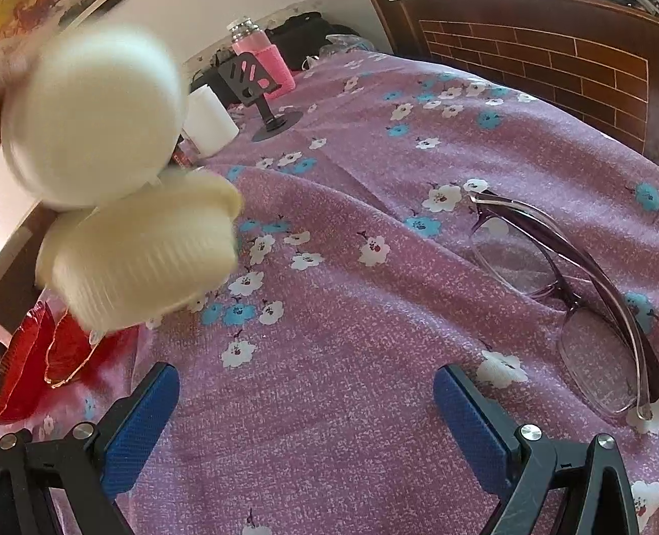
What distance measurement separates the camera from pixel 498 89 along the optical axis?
23.9 cm

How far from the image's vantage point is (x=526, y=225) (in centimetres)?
12.4

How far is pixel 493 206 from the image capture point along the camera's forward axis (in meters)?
0.141

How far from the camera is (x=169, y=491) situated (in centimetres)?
12.1

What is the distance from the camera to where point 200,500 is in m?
0.115

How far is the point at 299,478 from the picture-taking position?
4.44 inches

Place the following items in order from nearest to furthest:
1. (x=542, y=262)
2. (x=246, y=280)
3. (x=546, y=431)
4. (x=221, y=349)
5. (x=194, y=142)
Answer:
(x=546, y=431), (x=542, y=262), (x=221, y=349), (x=246, y=280), (x=194, y=142)

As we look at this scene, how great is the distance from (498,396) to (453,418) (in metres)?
0.024

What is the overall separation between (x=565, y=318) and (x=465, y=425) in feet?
0.251

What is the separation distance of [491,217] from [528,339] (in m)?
0.076

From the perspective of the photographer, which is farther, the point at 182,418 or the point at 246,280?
the point at 246,280

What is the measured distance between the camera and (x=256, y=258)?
22.8 cm

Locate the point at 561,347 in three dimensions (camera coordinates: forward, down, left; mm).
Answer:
(105, 34, -103)

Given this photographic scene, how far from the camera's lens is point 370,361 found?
0.459 ft

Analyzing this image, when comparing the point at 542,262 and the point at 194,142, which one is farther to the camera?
the point at 194,142

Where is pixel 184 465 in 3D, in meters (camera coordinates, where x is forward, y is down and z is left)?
(0.131, 0.108, 0.077)

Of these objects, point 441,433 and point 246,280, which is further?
point 246,280

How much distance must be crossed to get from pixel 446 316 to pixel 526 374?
48 millimetres

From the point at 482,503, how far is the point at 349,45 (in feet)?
4.397

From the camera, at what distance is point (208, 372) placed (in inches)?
6.79

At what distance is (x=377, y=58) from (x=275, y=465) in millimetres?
589

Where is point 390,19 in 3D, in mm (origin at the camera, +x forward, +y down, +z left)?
(1186, -1254, -335)

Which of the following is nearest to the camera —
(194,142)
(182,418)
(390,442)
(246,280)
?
(390,442)
